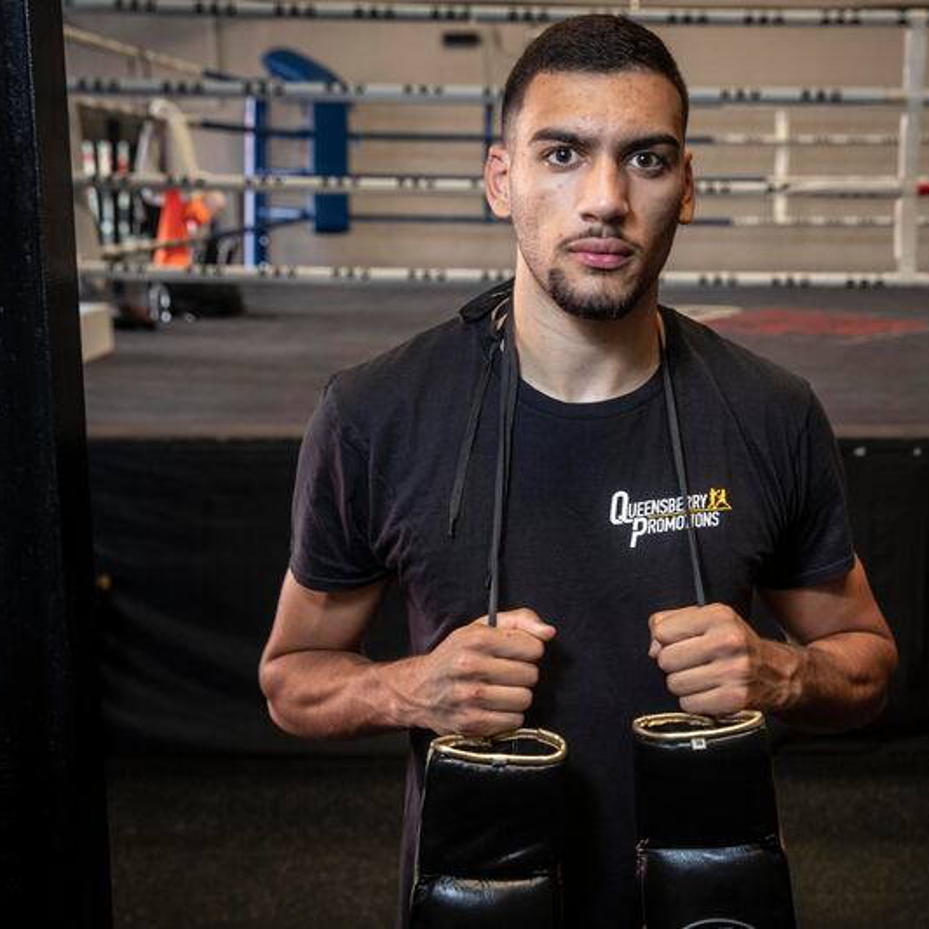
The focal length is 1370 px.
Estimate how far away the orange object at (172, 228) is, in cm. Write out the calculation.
Edge pixels: (176, 188), (171, 268)
Actual size ≈ 33.3 cm
Apparent size = sqrt((176 - 171)^2 + (268 - 188)^2) = 80 px
Distance = focal length * actual size / apparent size = 1370 * 33.3 / 80 = 570.3 cm
